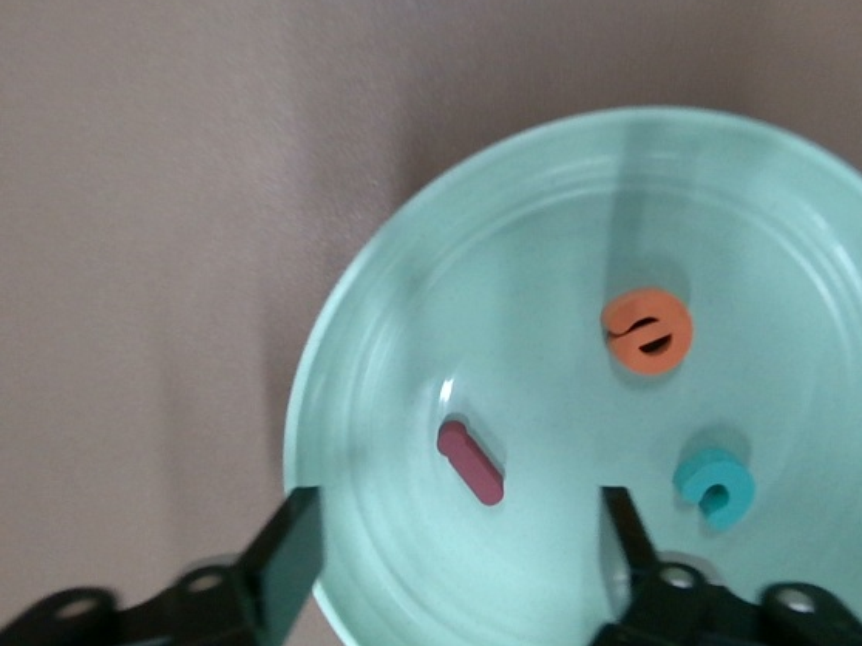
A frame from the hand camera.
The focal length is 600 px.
how far ahead of the gripper tips is the green plate at (822, 370) along its axis
Options: 3.6 cm | 2.6 cm
2.6 cm

To get my fingers lined up with the green plate at (822, 370), which way and how far do I move sideways?
Options: left by 11.2 cm | right by 11.2 cm
right by 11.2 cm

